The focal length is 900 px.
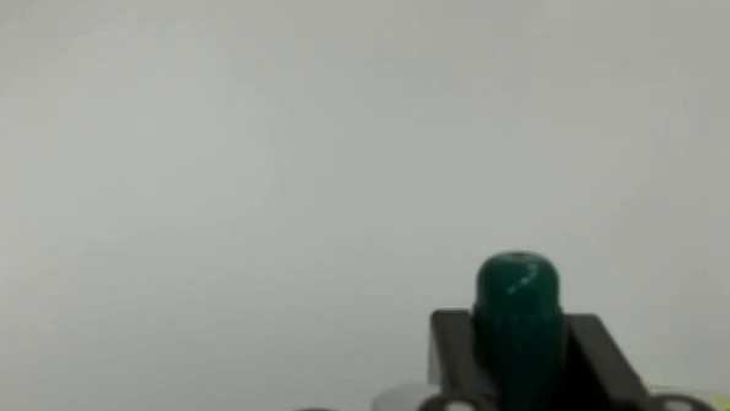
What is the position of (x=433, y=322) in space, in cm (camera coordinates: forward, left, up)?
(16.1, -1.2, -2.1)

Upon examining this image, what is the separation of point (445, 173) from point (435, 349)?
203 mm

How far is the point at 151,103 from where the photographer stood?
0.332 metres

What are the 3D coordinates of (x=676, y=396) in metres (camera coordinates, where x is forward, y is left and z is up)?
(0.130, -0.045, -0.028)

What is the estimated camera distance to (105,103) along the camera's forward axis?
0.328 m

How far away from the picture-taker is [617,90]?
0.370 meters

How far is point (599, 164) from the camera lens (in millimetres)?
365

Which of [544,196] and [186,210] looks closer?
[186,210]

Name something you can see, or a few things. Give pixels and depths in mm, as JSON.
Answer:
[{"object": "marker", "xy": [522, 353], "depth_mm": 153}]

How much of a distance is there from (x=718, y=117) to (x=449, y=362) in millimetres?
274

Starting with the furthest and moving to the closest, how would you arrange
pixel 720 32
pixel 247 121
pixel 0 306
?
1. pixel 720 32
2. pixel 247 121
3. pixel 0 306

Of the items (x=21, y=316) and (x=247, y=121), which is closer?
(x=21, y=316)

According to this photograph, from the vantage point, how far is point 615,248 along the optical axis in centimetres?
36.3

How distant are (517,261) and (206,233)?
0.191m

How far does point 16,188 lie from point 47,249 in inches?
0.95

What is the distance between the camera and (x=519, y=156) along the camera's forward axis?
0.359 m

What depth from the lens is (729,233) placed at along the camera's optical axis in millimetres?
374

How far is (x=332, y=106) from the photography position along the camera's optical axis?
34.5 centimetres
